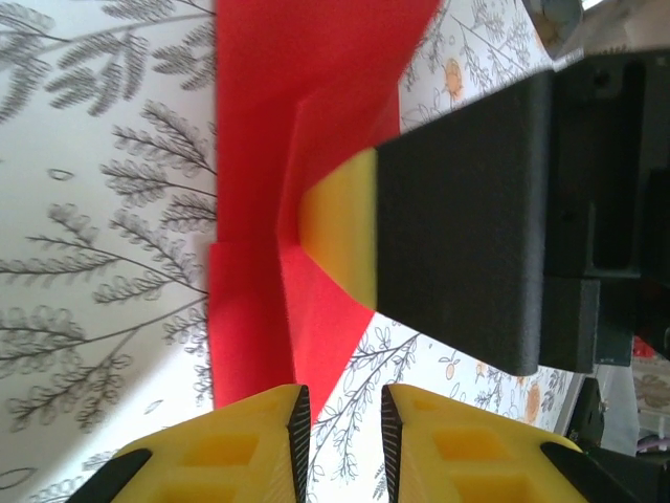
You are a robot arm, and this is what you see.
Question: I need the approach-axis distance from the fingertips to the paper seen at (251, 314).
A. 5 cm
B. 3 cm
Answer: B

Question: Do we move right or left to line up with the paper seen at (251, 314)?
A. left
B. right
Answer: A

